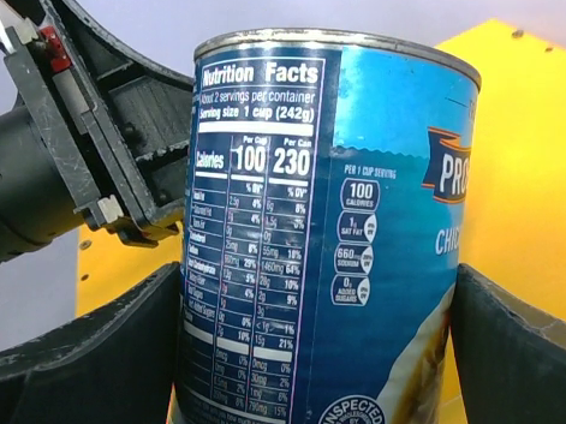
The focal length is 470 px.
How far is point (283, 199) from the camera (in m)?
0.10
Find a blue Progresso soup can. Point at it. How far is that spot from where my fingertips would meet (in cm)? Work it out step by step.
Where the fingertips would meet: at (318, 276), depth ≈ 14.9 cm
Blue Progresso soup can: at (328, 167), depth ≈ 10.0 cm
Forward = object depth - fingertip depth = 10.0 - 14.9 = -4.9 cm
Right of the fingertips ≈ 0.3 cm
Down from the fingertips ≈ -2.9 cm
Straight-line distance = √(forward² + right² + down²) = √((-4.9)² + 0.3² + (-2.9)²) = 5.7 cm
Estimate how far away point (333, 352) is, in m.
0.10
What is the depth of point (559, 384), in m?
0.08
